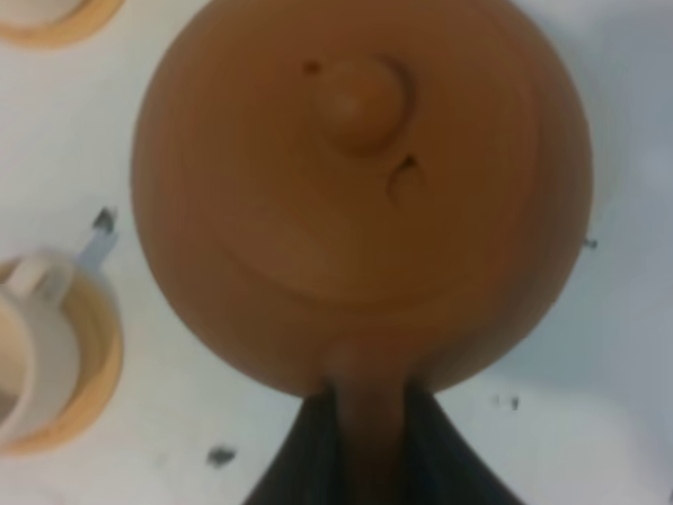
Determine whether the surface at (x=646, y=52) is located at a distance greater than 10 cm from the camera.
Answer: yes
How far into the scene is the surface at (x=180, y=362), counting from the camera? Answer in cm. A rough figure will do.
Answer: Roughly 26 cm.
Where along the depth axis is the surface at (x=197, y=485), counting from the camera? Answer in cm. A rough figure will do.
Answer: Roughly 25 cm from the viewpoint.
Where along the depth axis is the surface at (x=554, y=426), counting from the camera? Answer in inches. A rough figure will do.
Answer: Estimated at 10 in.
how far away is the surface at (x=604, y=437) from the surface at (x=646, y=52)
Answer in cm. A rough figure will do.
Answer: About 15 cm.
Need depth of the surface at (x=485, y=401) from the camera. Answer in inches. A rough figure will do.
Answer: 10 in.
